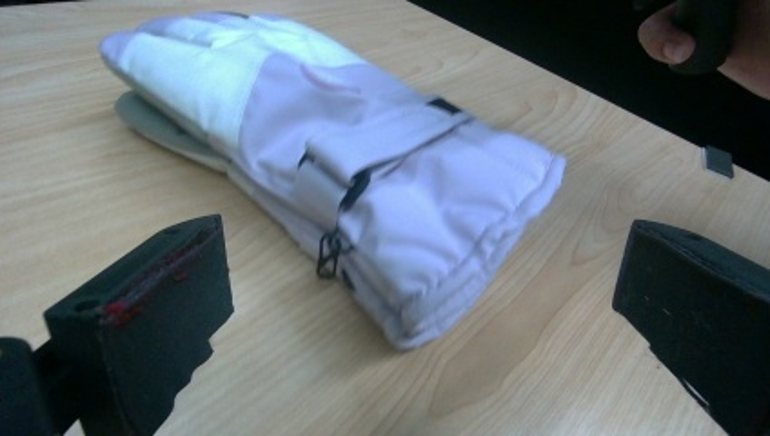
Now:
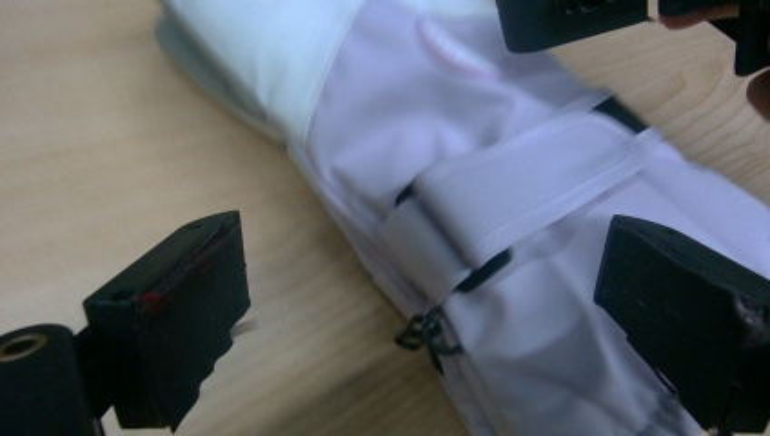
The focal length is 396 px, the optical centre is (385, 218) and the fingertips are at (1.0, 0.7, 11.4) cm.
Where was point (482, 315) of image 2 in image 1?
[360, 220]
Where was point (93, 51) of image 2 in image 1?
[64, 128]
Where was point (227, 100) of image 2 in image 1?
[177, 146]
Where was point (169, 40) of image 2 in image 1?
[129, 109]
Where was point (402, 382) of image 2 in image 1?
[332, 316]
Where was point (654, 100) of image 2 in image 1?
[508, 120]
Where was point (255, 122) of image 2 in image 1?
[200, 157]
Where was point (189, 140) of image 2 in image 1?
[148, 179]
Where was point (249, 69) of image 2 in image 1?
[194, 109]
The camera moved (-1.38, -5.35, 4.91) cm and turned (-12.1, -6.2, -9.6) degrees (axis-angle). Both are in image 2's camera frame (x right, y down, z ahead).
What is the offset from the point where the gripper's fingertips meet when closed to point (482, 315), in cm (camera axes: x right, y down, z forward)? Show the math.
Same point in image 1: (360, 220)
Lens distortion: small
Corrected for the turn = (360, 220) rotated by (12.1, 6.2, 9.6) degrees = (410, 135)
Shift in y = 135 − 315 = -180 px
Pixels from centre = 135 − 218 = -83 px
Depth = (focal length × move down − pixels from centre × move ahead) ÷ shift = (396 × (-5.35) − (-83) × 4.91) ÷ (-180) = (-2118.6 − (-407.53)) ÷ (-180) = -1711.07 ÷ (-180) = 9.5 cm
Right of the camera = (x − centre x) × depth ÷ focal length = (482 − 385) × 9.5 ÷ 396 = 2.3 cm
Down from the camera = (y − centre y) × depth ÷ focal length = (315 − 218) × 9.5 ÷ 396 = 2.3 cm
Offset = (right, down, depth) − fingertips = (2.3, 2.3, 9.5) − (1.0, 0.7, 11.4) = (1.3, 1.6, -1.9) cm
Is that point where the fingertips would close? yes
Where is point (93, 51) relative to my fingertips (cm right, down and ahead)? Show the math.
Same point in image 1: (64, 128)
Lens distortion: small
Corrected for the turn = (64, 128) rotated by (12.1, 6.2, 9.6) degrees = (132, -5)
Shift in y = -5 − 51 = -56 px
Pixels from centre = -5 − 218 = -223 px
Depth = (focal length × move down − pixels from centre × move ahead) ÷ shift = (396 × (-5.35) − (-223) × 4.91) ÷ (-56) = (-2118.6 − (-1094.93)) ÷ (-56) = -1023.67 ÷ (-56) = 18.3 cm
Right of the camera = (x − centre x) × depth ÷ focal length = (93 − 385) × 18.3 ÷ 396 = -13.5 cm
Down from the camera = (y − centre y) × depth ÷ focal length = (51 − 218) × 18.3 ÷ 396 = -7.7 cm
Offset = (right, down, depth) − fingertips = (-13.5, -7.7, 18.3) − (1.0, 0.7, 11.4) = (-14.5, -8.4, 6.9) cm
Is that point where the fingertips would close? no
